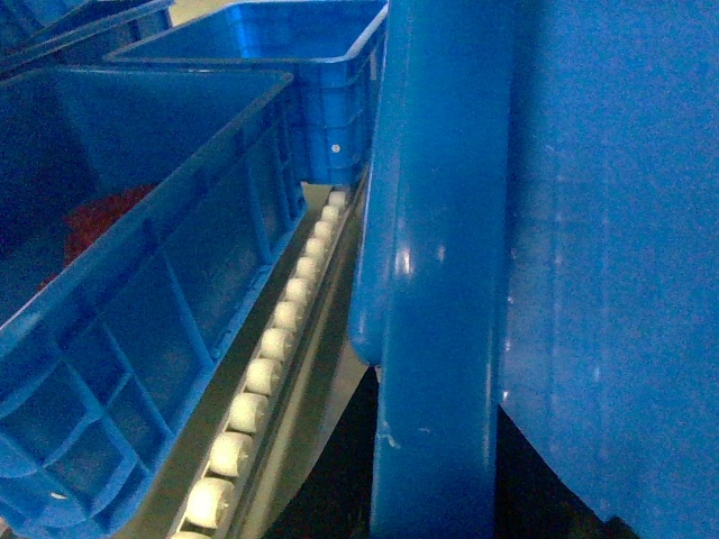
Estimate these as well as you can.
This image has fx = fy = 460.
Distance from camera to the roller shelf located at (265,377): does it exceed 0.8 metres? No
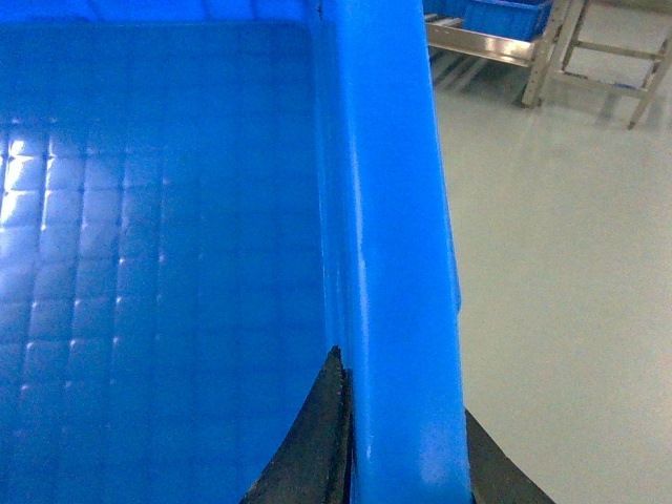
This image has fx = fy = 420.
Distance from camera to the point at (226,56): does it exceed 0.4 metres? No
